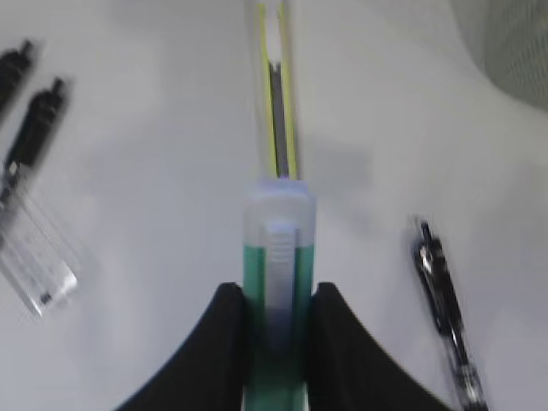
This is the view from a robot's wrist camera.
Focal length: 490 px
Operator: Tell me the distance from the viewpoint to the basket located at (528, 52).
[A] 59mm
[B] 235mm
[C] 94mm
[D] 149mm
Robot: B
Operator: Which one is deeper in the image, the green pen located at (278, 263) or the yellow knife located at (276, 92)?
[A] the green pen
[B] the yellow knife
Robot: B
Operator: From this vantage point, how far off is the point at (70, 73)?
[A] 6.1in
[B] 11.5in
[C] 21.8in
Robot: B
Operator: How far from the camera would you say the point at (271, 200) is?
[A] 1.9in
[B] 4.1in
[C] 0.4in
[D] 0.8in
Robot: B
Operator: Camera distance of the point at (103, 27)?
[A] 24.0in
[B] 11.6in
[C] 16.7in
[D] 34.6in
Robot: B
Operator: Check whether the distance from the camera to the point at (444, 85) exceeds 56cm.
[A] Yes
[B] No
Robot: B
